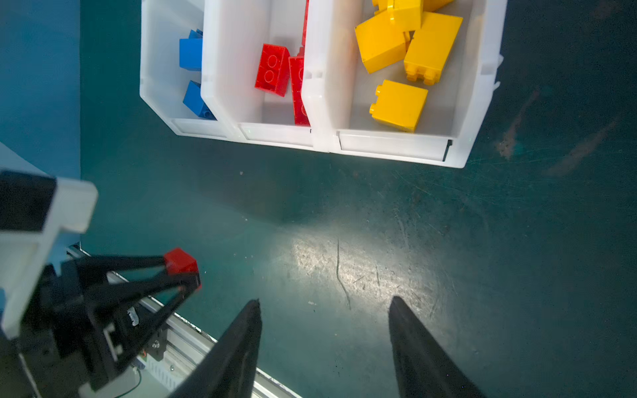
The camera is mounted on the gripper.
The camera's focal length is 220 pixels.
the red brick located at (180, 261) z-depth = 21 centimetres.
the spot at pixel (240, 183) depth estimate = 32 centimetres.
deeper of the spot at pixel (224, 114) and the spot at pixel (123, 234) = The spot at pixel (123, 234).
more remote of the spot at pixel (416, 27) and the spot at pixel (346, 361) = The spot at pixel (346, 361).
